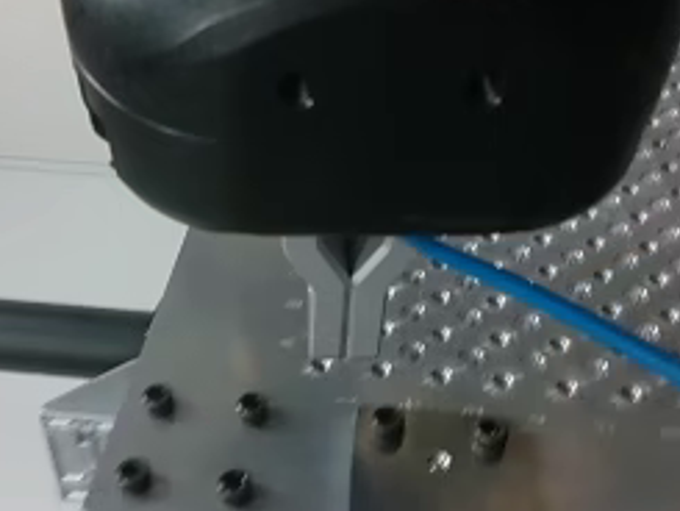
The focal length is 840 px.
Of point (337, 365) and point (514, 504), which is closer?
point (514, 504)

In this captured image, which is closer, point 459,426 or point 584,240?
point 459,426

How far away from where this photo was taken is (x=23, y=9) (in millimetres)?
1404

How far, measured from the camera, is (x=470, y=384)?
27.8 cm

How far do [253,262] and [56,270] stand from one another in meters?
1.115

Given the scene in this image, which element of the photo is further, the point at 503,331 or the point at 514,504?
the point at 503,331

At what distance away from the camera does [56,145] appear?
1.562 m

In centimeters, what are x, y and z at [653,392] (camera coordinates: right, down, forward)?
(10.1, 4.5, 27.9)

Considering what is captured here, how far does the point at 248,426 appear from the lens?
259 mm

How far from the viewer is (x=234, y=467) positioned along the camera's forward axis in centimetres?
24.6

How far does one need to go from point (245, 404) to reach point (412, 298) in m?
0.080

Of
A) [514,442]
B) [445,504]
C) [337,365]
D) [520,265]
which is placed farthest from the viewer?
[520,265]

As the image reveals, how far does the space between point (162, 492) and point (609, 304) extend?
6.86 inches

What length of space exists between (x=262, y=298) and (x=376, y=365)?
2.03 inches

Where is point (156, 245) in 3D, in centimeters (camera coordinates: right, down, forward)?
(-31.1, -1.7, 141.5)

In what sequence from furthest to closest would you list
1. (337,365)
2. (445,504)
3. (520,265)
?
(520,265), (337,365), (445,504)

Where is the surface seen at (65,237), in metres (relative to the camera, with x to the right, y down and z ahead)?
(-0.473, -0.032, 1.427)

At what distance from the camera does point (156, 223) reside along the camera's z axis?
1.470m

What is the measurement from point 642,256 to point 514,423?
0.352ft

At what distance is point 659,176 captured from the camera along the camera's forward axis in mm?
383

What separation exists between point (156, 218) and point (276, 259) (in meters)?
1.194

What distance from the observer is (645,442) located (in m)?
0.262

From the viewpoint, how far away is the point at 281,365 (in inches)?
11.08
